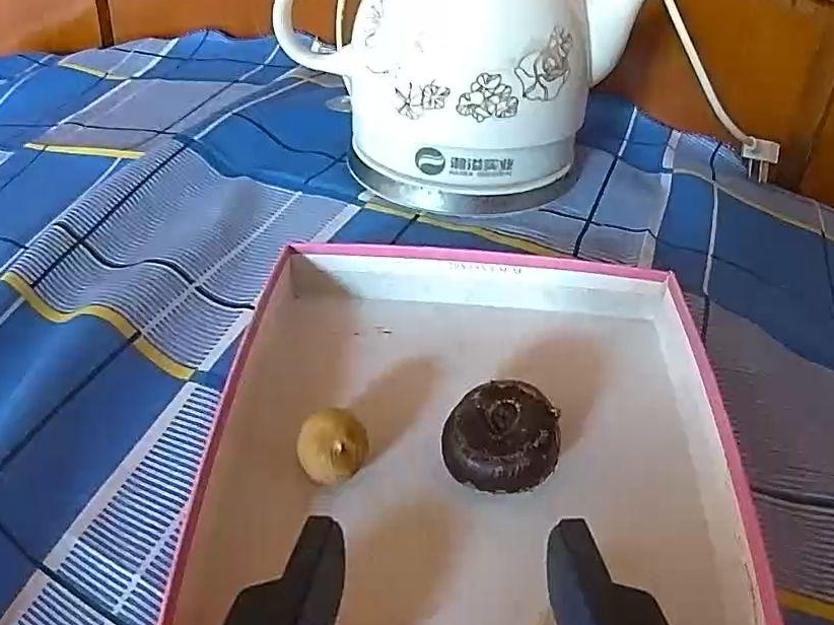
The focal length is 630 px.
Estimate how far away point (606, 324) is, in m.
0.30
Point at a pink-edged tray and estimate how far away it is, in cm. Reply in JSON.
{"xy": [738, 476], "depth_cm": 20.8}
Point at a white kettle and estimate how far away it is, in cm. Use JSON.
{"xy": [474, 70], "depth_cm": 30.3}
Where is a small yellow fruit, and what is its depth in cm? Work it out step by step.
Location: (332, 445)
Edge pixels: (299, 465), (364, 427)
Apparent size = √((364 − 299)² + (465 − 427)²) = 75 px
Real size ≈ 2.8 cm
Depth = focal length × real size ÷ apparent size = 630 × 2.8 ÷ 75 = 23.5 cm
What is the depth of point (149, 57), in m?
0.55
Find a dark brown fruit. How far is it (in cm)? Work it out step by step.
Location: (499, 437)
Edge pixels: (441, 436), (560, 436)
Apparent size = 560 − 441 = 119 px
Real size ≈ 4.3 cm
Depth = focal length × real size ÷ apparent size = 630 × 4.3 ÷ 119 = 22.8 cm
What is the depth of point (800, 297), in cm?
33.6
